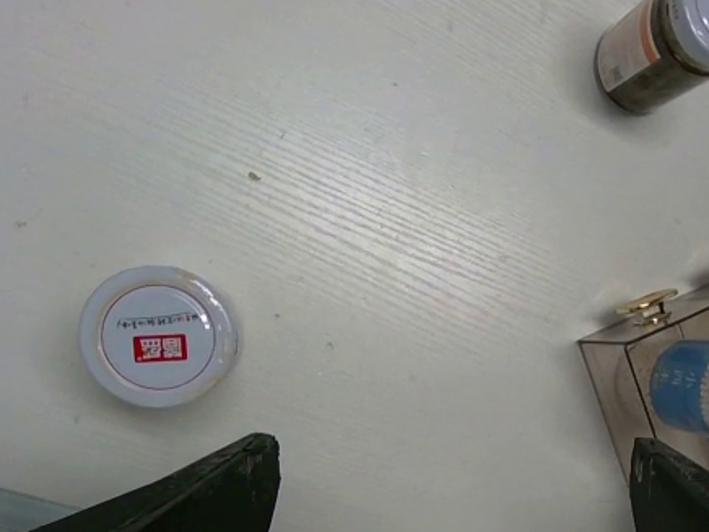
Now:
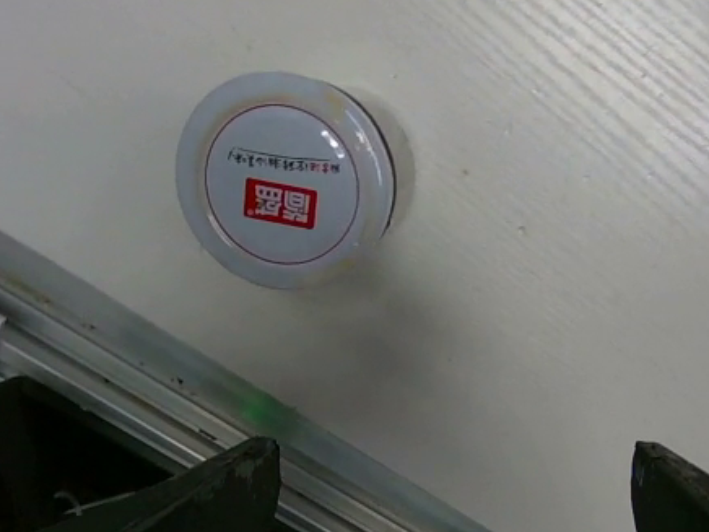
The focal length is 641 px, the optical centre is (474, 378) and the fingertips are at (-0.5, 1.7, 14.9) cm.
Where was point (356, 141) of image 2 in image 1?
[205, 297]
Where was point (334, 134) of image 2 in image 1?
[190, 295]
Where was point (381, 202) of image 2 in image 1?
[230, 333]
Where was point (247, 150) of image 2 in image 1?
[131, 318]
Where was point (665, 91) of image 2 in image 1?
[399, 233]
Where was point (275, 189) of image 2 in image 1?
[155, 339]
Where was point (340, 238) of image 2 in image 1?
[207, 361]
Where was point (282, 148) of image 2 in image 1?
[155, 312]
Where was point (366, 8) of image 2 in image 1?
[179, 222]
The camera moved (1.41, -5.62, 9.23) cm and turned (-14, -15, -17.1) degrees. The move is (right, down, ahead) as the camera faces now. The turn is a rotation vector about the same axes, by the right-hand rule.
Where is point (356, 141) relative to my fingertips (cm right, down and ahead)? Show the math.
Same point in image 1: (205, 297)
Lens distortion: small
With the camera's turn undone = (205, 297) rotated by (14, 15, 17.1) degrees = (431, 89)
Parallax in x = 431 - 356 = 75 px
Pixels from centre = 431 - 474 = -43 px
Depth = (focal length × move right - pixels from centre × move ahead) / parallax = (641 × 1.41 - (-43) × 9.23) / 75 = (903.81 - (-396.89)) / 75 = 1300.7 / 75 = 17.3 cm
Right of the camera = (x - centre x) × depth / focal length = (356 - 474) × 17.3 / 641 = -3.2 cm
Down from the camera = (y - centre y) × depth / focal length = (141 - 378) × 17.3 / 641 = -6.4 cm
From the fingertips = (right, down, depth) - fingertips = (-3.2, -6.4, 17.3) - (-0.5, 1.7, 14.9) = (-2.7, -8.1, 2.4) cm
Would closing now pinch that exact spot? no
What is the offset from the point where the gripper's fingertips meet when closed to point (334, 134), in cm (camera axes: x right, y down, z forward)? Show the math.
Same point in image 1: (190, 295)
Lens distortion: small
With the camera's turn undone = (190, 295) rotated by (14, 15, 17.1) degrees = (418, 83)
Parallax in x = 418 - 334 = 84 px
Pixels from centre = 418 - 474 = -56 px
Depth = (focal length × move right - pixels from centre × move ahead) / parallax = (641 × 1.41 - (-56) × 9.23) / 84 = (903.81 - (-516.88)) / 84 = 1420.69 / 84 = 16.9 cm
Right of the camera = (x - centre x) × depth / focal length = (334 - 474) × 16.9 / 641 = -3.7 cm
Down from the camera = (y - centre y) × depth / focal length = (134 - 378) × 16.9 / 641 = -6.4 cm
From the fingertips = (right, down, depth) - fingertips = (-3.7, -6.4, 16.9) - (-0.5, 1.7, 14.9) = (-3.2, -8.1, 2.0) cm
Would closing now pinch that exact spot? no
